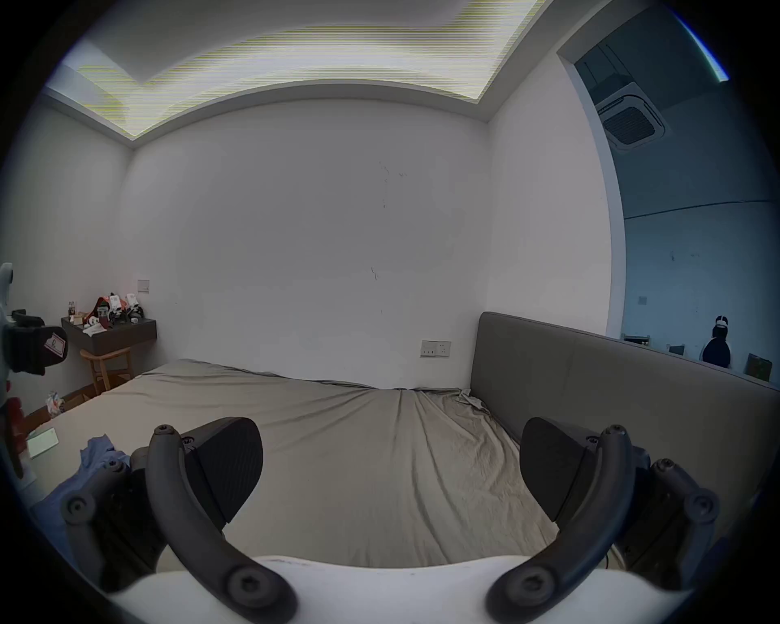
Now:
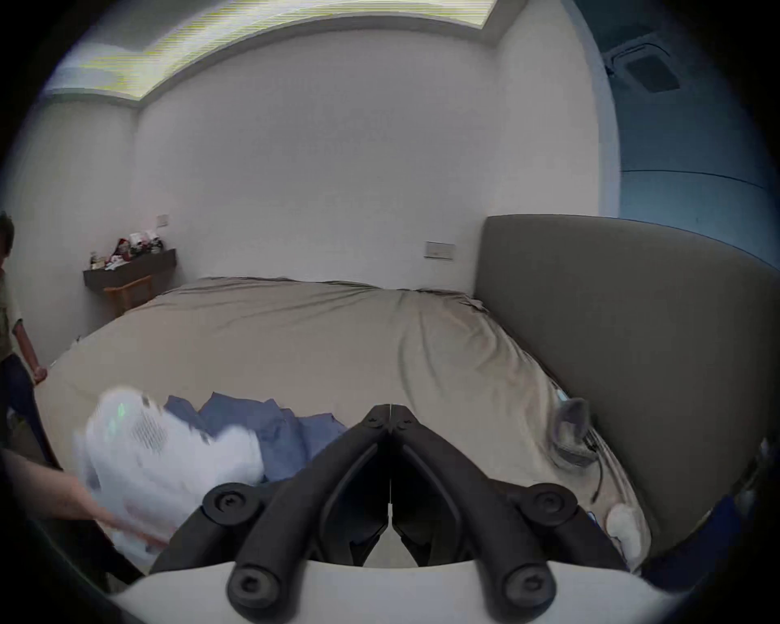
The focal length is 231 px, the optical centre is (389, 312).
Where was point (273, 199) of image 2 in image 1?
[261, 287]
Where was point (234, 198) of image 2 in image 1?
[219, 279]
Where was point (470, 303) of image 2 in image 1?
[468, 402]
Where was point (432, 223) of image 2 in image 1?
[428, 320]
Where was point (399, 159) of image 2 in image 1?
[395, 253]
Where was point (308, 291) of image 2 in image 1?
[301, 394]
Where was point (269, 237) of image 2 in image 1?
[257, 328]
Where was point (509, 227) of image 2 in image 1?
[510, 330]
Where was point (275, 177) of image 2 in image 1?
[264, 263]
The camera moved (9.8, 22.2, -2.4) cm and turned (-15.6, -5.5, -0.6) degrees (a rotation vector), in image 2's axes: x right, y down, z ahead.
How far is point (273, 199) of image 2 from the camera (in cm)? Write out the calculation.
Match in image 1: (261, 287)
Lens distortion: too large to triangulate
Depth ~ 121.1 cm
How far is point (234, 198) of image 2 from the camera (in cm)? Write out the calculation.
Match in image 1: (219, 279)
Lens distortion: too large to triangulate
Depth ~ 119.2 cm
